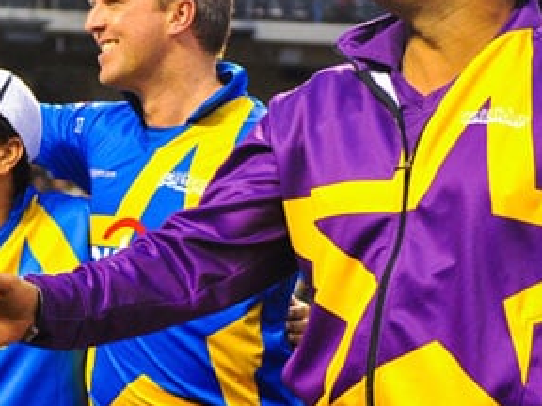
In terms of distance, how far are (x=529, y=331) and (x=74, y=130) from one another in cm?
207

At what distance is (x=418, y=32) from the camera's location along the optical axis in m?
3.11

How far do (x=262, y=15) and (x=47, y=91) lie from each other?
4331 millimetres

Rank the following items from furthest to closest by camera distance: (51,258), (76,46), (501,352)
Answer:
(76,46) → (51,258) → (501,352)

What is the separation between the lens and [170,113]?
4423 millimetres

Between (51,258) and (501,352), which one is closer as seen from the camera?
(501,352)

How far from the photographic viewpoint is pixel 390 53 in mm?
3098

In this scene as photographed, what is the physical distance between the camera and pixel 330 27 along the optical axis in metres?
31.5

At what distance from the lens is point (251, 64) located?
106 ft

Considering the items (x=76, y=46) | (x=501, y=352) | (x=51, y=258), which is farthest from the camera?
(x=76, y=46)

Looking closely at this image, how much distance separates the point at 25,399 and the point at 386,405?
4.93 ft

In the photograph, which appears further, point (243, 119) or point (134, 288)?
point (243, 119)

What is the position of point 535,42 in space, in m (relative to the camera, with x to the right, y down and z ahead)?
(0.44, -0.27, 2.98)

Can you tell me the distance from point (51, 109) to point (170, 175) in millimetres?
598

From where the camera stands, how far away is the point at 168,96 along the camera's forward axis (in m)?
4.44

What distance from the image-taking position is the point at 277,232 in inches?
123

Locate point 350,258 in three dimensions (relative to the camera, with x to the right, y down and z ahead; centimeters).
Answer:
(13, 9, 290)

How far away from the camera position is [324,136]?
302 cm

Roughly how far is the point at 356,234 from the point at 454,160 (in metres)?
0.20

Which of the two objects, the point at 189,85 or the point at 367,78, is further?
the point at 189,85

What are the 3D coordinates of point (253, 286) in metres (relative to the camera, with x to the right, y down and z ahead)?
(-0.03, 0.15, 3.18)

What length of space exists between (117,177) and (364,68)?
1363mm

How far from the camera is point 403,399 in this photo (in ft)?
9.20
